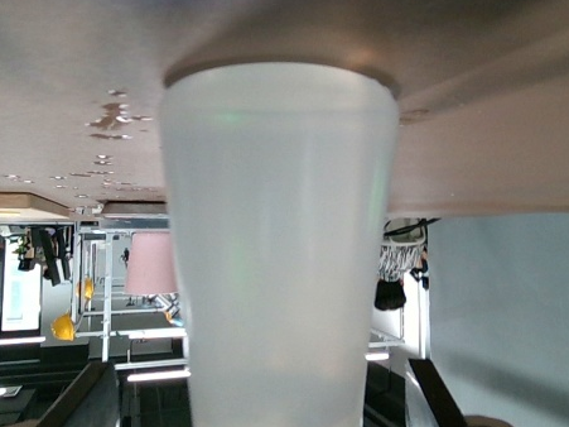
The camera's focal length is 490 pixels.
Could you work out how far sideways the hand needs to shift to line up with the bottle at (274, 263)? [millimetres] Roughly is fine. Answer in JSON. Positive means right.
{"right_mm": 5}
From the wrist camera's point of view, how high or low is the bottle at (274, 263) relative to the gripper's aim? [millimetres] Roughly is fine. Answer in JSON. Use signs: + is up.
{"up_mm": 45}
